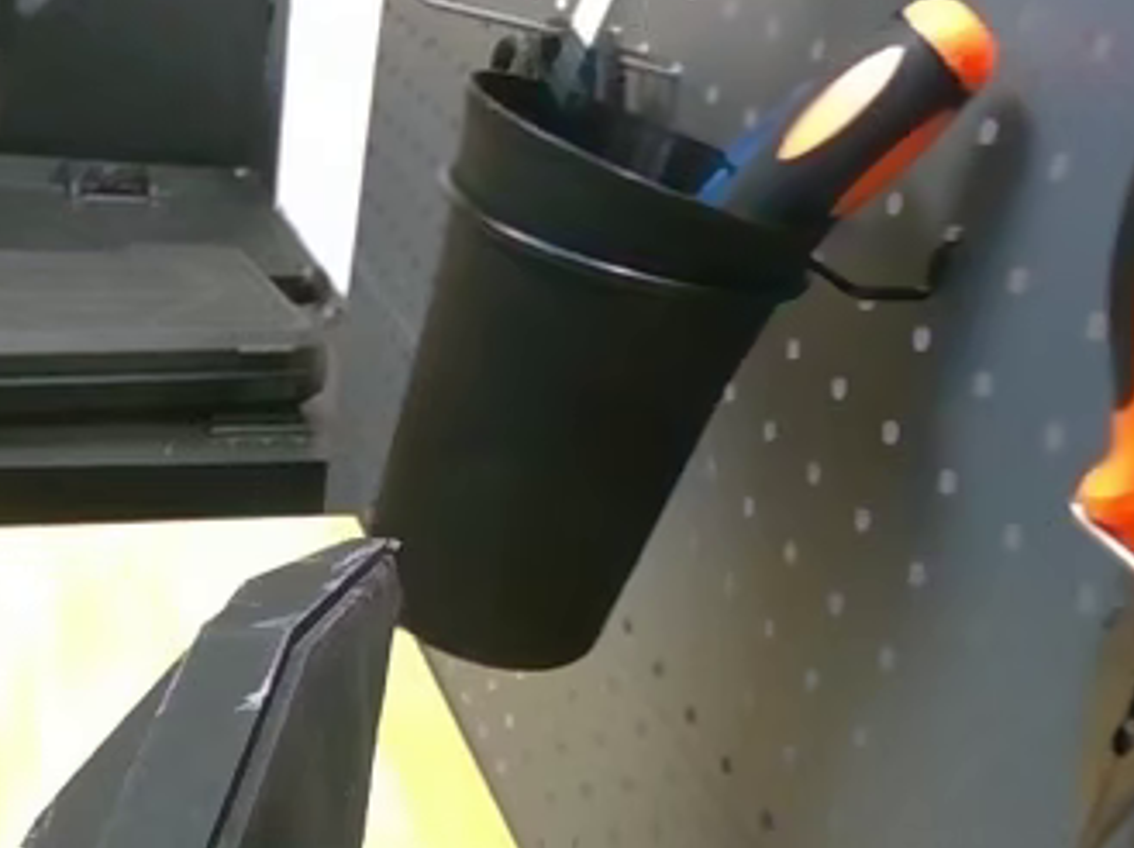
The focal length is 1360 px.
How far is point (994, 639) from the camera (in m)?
0.302
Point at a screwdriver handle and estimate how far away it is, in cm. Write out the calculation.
Location: (846, 143)
Edges: (826, 88), (900, 169)
Apparent span = √((900 - 826)² + (169 - 88)²) = 110 px
True span ≈ 2.3 cm
Distance from the camera = focal length · true span / apparent span = 1360 · 2.3 / 110 = 28.4 cm
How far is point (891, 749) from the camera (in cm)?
33.5
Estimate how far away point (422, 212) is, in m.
0.634
